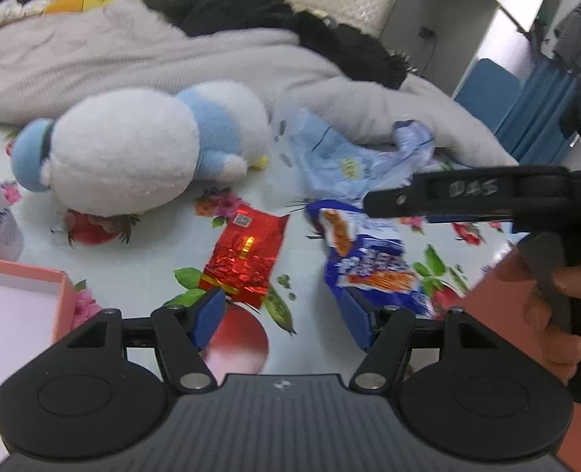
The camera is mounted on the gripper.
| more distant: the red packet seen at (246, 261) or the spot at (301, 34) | the spot at (301, 34) |
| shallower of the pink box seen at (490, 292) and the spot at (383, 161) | the pink box seen at (490, 292) |
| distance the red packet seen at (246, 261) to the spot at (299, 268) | 56 mm |
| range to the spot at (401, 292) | 235 mm |
